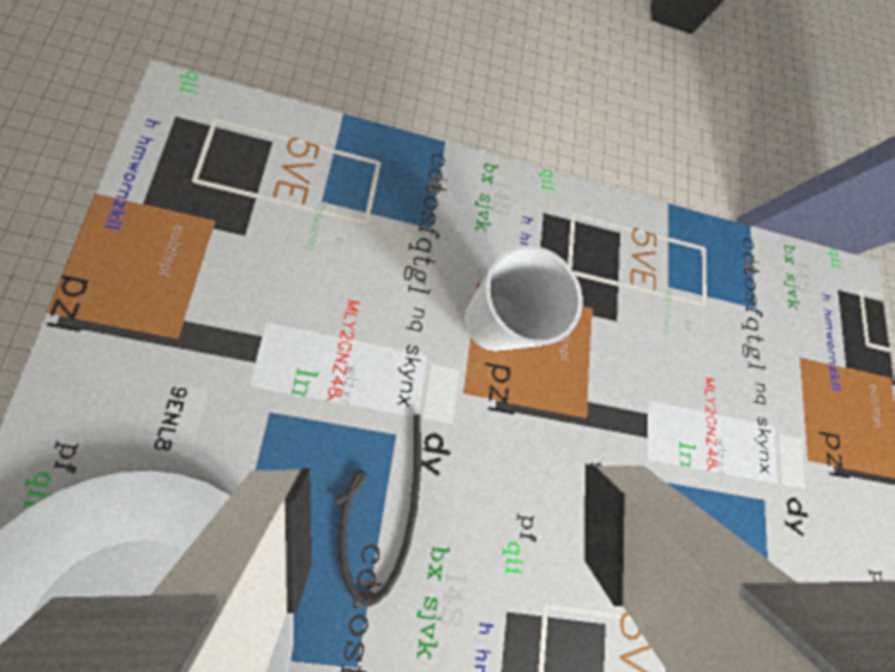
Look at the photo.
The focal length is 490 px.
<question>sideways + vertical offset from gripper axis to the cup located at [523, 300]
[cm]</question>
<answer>10 right, then 4 up</answer>
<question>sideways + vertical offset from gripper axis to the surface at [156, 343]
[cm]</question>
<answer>20 left, then 1 up</answer>
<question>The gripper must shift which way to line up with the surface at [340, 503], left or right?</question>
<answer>left</answer>
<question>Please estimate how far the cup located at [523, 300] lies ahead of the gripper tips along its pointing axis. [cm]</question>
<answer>32</answer>
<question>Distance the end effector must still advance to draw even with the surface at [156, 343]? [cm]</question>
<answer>27</answer>
